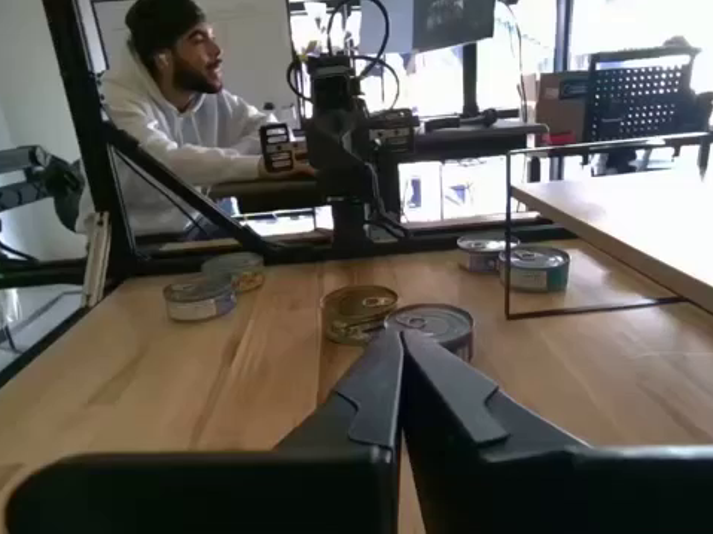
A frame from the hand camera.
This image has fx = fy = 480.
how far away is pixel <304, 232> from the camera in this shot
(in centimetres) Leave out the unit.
81.5
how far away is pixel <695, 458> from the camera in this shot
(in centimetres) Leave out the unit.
3.6
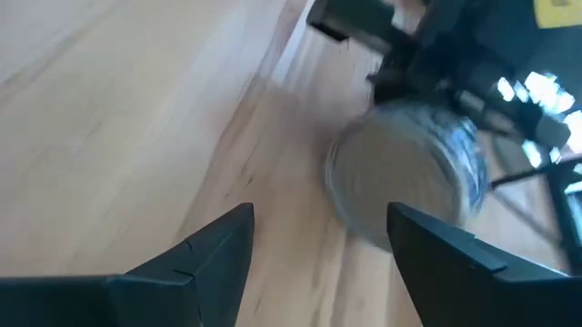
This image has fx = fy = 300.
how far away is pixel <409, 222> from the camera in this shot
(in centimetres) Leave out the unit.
8.9
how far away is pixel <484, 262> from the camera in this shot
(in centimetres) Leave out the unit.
6.3
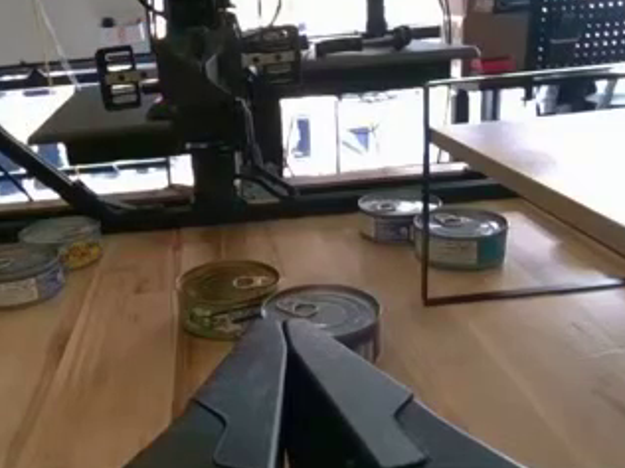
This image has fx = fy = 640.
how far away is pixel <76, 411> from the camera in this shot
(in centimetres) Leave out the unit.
40.6
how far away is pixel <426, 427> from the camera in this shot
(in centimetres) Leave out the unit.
7.1
